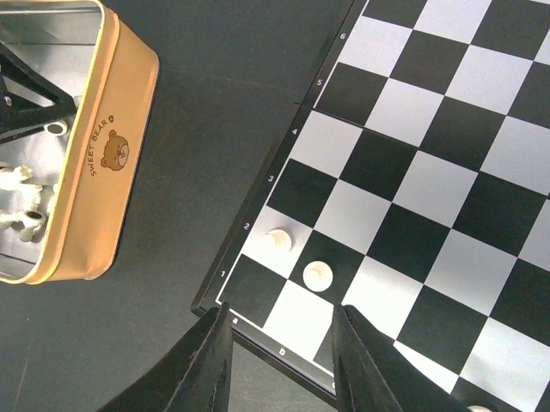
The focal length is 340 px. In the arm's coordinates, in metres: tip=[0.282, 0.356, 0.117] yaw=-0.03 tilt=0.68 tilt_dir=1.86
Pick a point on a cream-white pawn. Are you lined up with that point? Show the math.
Cream-white pawn: pixel (318, 272)
Spot straight below the gripper: (322, 298)
Error right in the image ≈ 0.000 m
Error up in the image ≈ 0.014 m
Image right, in the arm's axes = (cos(yaw), sin(yaw)) = (cos(-0.03), sin(-0.03)) = (1.000, -0.030)
Image up, in the arm's axes = (-sin(yaw), cos(yaw)) = (0.030, 1.000)
Move = error right × image right + error up × image up = 0.000 × (1.000, -0.030) + 0.014 × (0.030, 1.000) = (0.000, 0.014) m
Goal = tip + move = (0.282, 0.356) + (0.000, 0.014) = (0.282, 0.370) m
Length of the move = √(0.000² + 0.014²) = 0.014 m
Lined up (within 0.02 m)? 0.014 < 0.02, so yes
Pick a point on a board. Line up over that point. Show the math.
Board: pixel (406, 179)
Spot straight below the gripper: (322, 298)
Error right in the image ≈ 0.047 m
Error up in the image ≈ 0.062 m
Image right, in the arm's axes = (cos(yaw), sin(yaw)) = (cos(-0.03), sin(-0.03)) = (1.000, -0.030)
Image up, in the arm's axes = (-sin(yaw), cos(yaw)) = (0.030, 1.000)
Move = error right × image right + error up × image up = 0.047 × (1.000, -0.030) + 0.062 × (0.030, 1.000) = (0.049, 0.061) m
Goal = tip + move = (0.282, 0.356) + (0.049, 0.061) = (0.331, 0.417) m
Length of the move = √(0.049² + 0.061²) = 0.078 m
Already lined up (within 0.02 m)? 0.078 ≥ 0.02, so no
